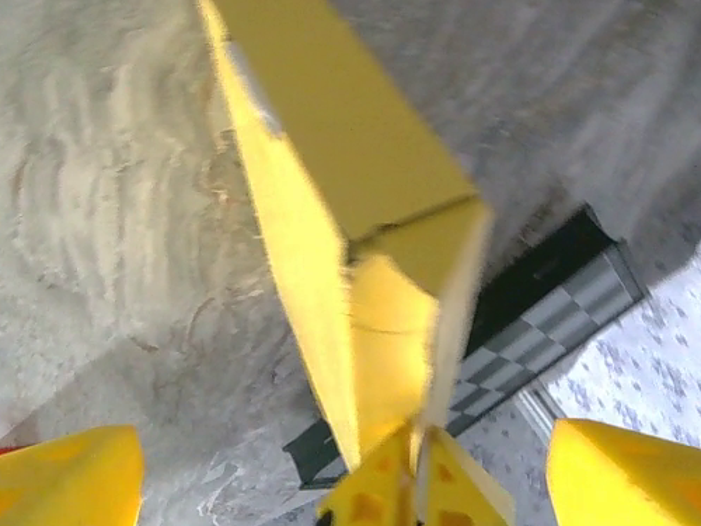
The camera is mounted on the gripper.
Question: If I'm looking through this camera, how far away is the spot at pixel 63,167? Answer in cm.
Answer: I'd estimate 21.4 centimeters.

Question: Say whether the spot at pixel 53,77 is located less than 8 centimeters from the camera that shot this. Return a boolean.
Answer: False

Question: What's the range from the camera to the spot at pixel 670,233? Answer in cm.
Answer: Roughly 57.9 centimeters.

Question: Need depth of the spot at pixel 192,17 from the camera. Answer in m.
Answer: Depth: 0.193 meters.

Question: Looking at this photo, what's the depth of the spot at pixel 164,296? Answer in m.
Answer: The spot at pixel 164,296 sits about 0.298 meters away.

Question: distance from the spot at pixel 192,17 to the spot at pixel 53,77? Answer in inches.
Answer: My estimate is 2.1 inches.

